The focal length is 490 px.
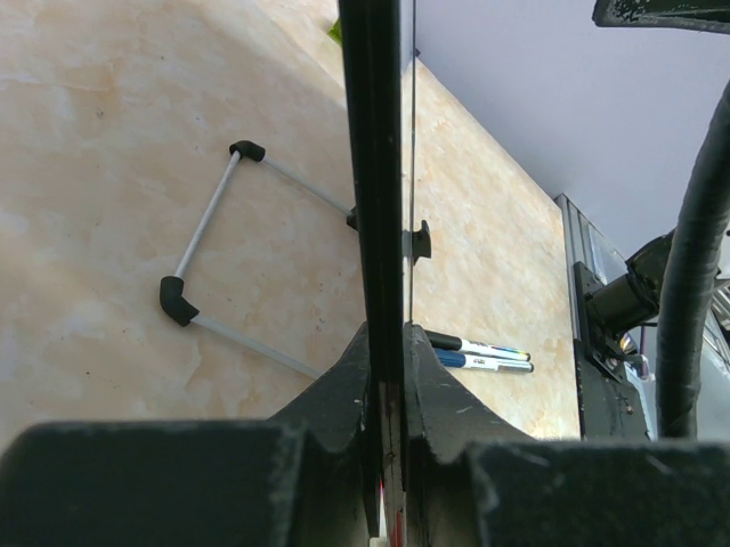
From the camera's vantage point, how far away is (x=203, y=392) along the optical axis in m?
0.23

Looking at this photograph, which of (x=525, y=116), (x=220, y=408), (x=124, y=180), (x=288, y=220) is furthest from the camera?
(x=525, y=116)

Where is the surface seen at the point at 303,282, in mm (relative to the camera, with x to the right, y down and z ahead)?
(-38, 5, 311)

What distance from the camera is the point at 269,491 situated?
0.114 feet

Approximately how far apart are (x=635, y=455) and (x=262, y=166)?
338 millimetres

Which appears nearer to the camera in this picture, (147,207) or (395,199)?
(395,199)

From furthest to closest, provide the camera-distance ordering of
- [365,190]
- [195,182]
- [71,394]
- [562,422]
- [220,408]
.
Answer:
[562,422] > [195,182] > [220,408] > [71,394] > [365,190]

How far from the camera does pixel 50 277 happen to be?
21.2 centimetres

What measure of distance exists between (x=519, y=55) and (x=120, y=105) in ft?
2.14

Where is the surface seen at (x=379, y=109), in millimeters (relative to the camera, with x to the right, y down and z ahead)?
(2, -20, 60)

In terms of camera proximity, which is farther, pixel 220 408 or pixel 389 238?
pixel 220 408

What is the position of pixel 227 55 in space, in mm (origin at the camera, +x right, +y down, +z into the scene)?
(-108, -173, 394)

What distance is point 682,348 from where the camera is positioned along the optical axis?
94mm

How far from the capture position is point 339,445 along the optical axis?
68 mm

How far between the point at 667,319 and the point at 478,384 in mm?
295

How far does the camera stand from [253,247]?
0.977 feet

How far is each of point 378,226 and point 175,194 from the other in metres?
0.24

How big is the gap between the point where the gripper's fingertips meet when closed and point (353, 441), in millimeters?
76

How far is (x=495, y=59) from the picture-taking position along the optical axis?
2.527 feet

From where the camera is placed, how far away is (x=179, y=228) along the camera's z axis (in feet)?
0.89

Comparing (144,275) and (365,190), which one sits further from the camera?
(144,275)

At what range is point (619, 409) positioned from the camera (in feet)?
1.68

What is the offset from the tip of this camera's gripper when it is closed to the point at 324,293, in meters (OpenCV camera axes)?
(-0.033, -0.007, 0.168)

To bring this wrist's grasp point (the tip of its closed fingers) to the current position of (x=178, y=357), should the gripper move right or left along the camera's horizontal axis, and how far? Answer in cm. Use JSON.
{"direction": "left", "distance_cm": 9.3}

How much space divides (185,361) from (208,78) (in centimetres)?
22.6

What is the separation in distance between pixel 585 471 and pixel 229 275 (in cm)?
26.0

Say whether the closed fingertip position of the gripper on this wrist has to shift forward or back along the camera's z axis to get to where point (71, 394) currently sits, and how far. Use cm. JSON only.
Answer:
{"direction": "forward", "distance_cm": 4.4}
